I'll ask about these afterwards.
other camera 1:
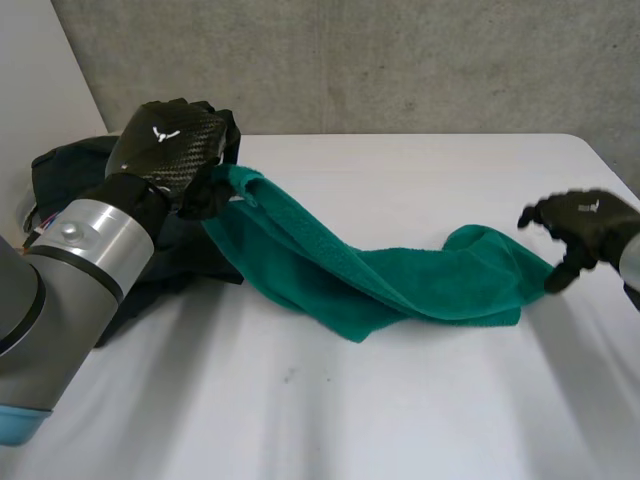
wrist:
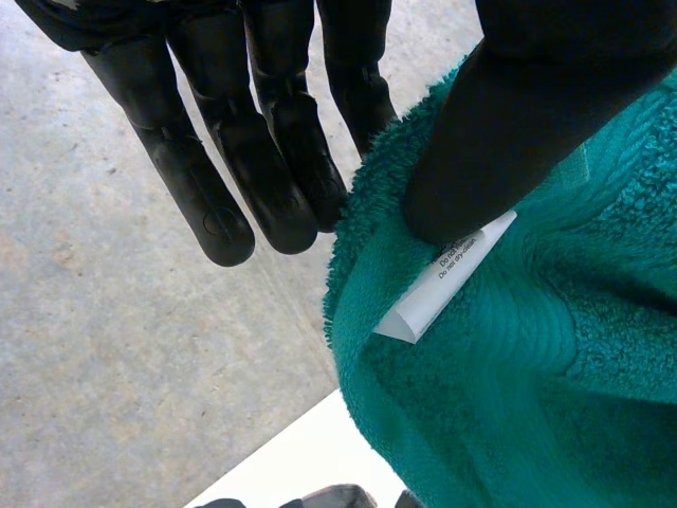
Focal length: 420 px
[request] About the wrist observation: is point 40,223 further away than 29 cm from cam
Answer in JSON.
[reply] {"value": true}
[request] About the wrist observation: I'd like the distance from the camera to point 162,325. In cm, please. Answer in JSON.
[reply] {"value_cm": 63.2}
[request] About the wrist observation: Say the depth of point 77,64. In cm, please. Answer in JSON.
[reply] {"value_cm": 61.8}
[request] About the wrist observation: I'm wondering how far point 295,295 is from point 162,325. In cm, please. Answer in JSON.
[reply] {"value_cm": 21.5}
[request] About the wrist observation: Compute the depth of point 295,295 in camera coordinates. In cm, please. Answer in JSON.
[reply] {"value_cm": 71.4}
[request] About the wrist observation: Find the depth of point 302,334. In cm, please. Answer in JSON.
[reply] {"value_cm": 71.2}
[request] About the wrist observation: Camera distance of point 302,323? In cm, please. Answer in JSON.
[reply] {"value_cm": 71.4}
